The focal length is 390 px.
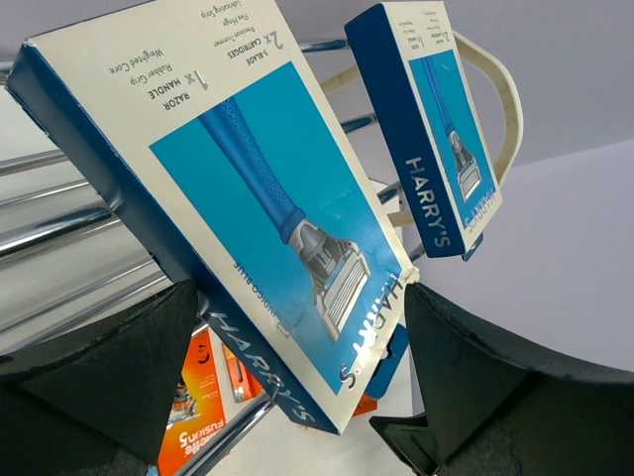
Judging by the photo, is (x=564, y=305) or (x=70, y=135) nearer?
(x=70, y=135)

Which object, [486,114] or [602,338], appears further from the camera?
[602,338]

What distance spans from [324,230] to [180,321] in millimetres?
83

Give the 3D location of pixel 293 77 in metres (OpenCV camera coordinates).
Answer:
(-0.010, -0.078, 0.185)

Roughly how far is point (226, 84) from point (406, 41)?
0.577 feet

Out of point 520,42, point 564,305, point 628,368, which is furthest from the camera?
point 564,305

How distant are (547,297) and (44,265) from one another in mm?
864

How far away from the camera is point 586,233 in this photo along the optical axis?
752mm

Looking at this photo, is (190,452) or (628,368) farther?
(628,368)

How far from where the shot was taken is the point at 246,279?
0.150 m

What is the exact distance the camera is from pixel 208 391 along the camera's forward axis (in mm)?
527

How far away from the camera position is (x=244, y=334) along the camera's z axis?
0.516 feet

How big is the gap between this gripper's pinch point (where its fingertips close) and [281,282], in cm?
1.7

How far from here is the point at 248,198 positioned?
0.156 metres

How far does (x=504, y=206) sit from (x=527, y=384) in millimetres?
892

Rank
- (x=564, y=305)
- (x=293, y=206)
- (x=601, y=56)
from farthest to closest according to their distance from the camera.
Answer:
(x=564, y=305), (x=601, y=56), (x=293, y=206)

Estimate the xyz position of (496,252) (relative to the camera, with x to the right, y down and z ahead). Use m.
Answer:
(0.407, 0.022, 0.868)

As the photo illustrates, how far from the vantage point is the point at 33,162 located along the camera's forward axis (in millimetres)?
430

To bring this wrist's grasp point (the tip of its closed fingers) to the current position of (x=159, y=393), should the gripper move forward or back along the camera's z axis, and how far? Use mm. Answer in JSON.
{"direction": "back", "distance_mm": 38}

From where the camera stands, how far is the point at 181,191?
0.133m

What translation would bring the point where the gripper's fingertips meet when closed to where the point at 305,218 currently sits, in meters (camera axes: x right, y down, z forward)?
(0.001, -0.028, 0.029)

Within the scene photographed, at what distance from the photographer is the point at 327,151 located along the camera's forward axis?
19.6 centimetres

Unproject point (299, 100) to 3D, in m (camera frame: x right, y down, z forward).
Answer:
(-0.007, -0.068, 0.186)

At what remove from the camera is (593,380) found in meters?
0.055

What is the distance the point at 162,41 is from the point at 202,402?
487 millimetres

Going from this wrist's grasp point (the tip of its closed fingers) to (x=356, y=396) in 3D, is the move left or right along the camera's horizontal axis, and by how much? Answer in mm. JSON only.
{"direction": "right", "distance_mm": 25}

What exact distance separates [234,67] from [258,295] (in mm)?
92
